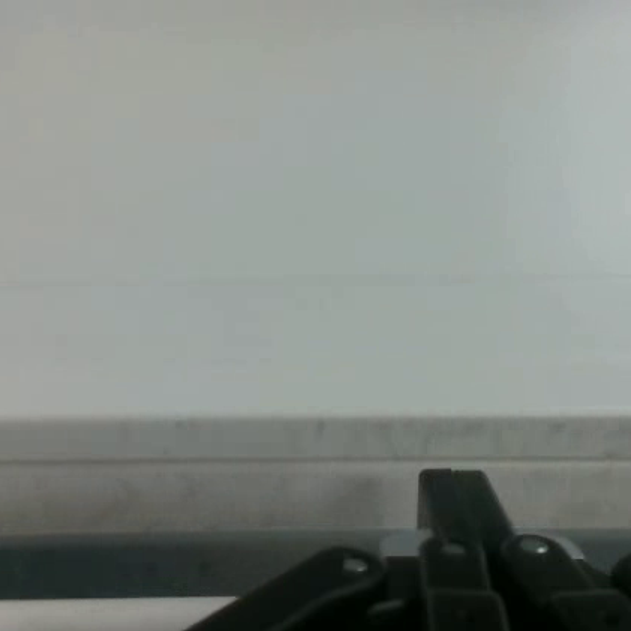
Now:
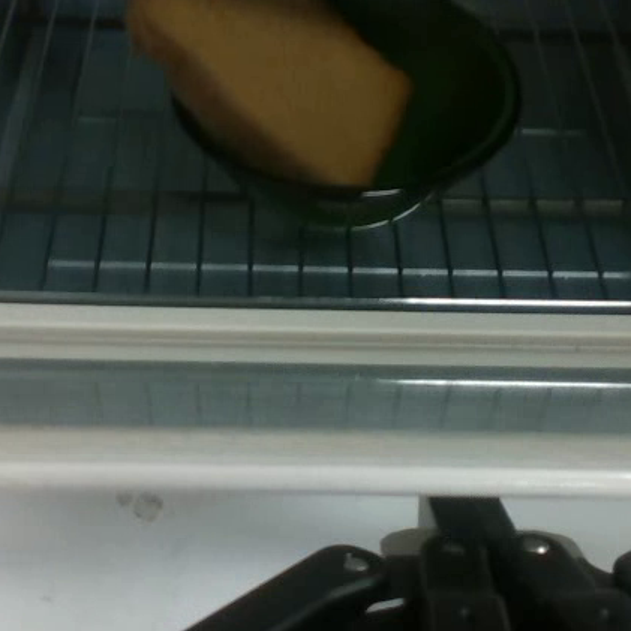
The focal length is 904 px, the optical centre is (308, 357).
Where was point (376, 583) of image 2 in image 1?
moved
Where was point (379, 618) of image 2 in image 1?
moved
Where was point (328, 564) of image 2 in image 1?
on the gripper
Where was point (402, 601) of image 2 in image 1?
moved
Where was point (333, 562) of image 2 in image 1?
on the gripper
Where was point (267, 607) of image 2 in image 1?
on the gripper
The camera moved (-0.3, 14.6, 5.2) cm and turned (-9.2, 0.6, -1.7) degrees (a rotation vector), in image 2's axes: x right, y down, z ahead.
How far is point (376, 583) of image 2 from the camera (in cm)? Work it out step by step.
Match in image 1: it moved, so can't triangulate
Depth by eye ≈ 13.1 cm
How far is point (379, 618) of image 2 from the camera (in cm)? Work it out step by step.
Match in image 1: it moved, so can't triangulate
Depth by eye ≈ 13.1 cm
